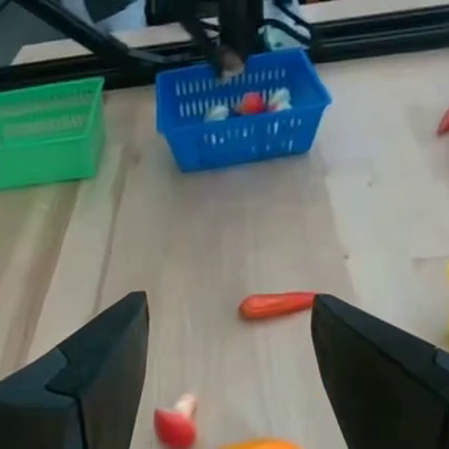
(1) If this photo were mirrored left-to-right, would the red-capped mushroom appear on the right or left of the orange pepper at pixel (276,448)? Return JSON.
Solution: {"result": "right"}
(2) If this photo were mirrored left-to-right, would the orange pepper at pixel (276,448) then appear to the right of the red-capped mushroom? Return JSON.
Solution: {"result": "no"}
